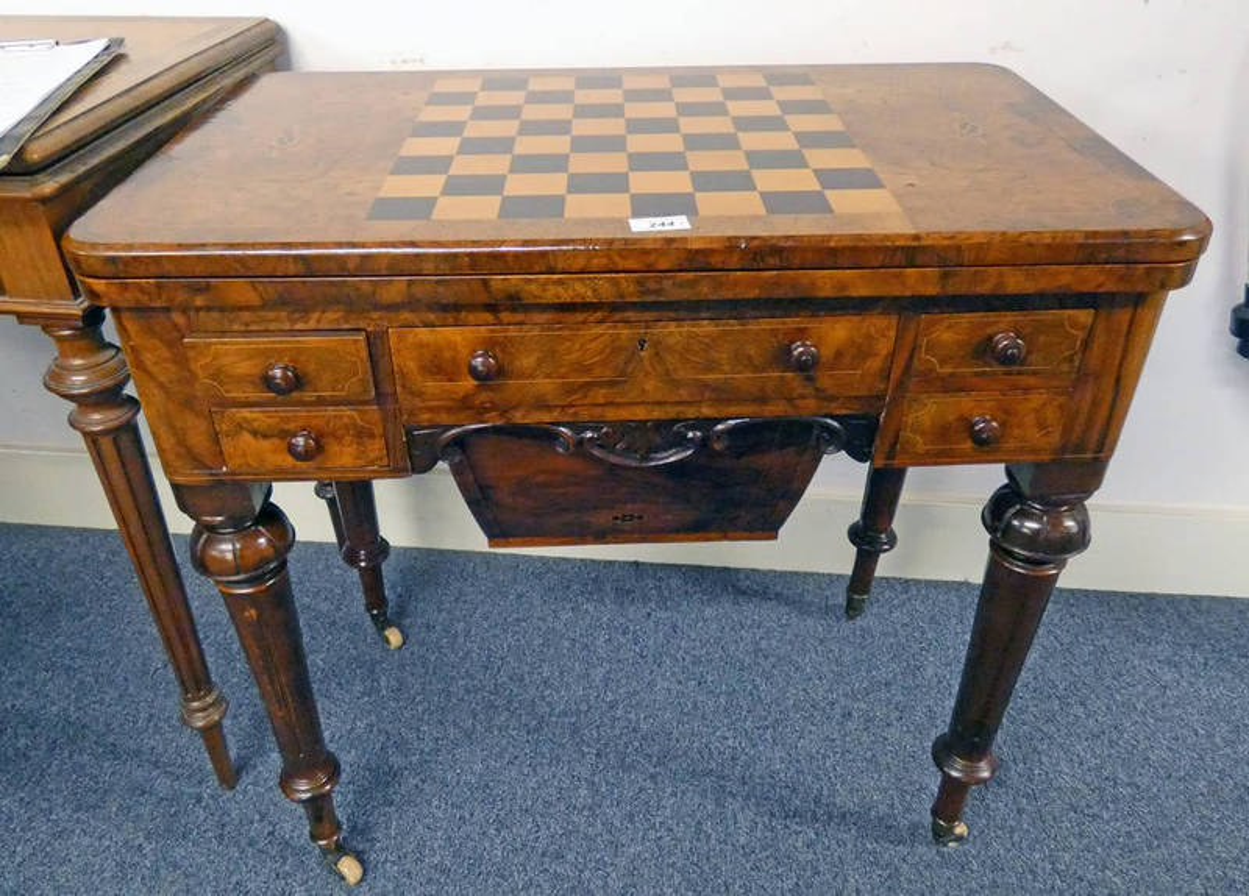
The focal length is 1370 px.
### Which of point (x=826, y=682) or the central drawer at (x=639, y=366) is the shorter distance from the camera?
The central drawer at (x=639, y=366)

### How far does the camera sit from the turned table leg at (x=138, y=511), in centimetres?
Roughly 109cm

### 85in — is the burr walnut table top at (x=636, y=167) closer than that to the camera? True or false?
True

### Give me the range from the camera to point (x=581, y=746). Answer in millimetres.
Roughly 1352mm

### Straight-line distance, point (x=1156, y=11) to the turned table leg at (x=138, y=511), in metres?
Roughly 0.98m

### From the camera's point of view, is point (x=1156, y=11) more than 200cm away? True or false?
False

